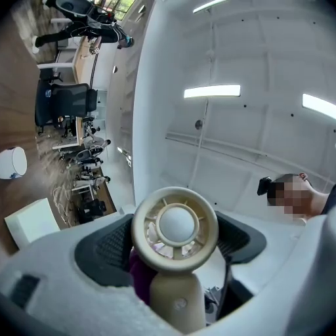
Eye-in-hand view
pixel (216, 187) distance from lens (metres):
2.56
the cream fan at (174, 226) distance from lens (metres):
0.07
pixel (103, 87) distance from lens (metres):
3.65
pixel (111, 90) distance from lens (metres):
3.88
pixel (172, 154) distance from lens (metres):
3.56
